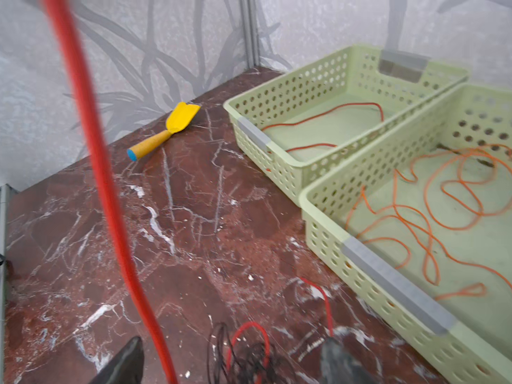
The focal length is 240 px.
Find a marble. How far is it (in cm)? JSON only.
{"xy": [222, 256], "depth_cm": 31.4}
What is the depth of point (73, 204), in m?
0.452
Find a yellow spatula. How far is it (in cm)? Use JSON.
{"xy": [180, 117], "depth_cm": 55.1}
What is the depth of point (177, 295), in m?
0.293
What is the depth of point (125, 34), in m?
0.541
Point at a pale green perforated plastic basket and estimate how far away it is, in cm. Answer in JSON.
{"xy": [467, 334], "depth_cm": 14.5}
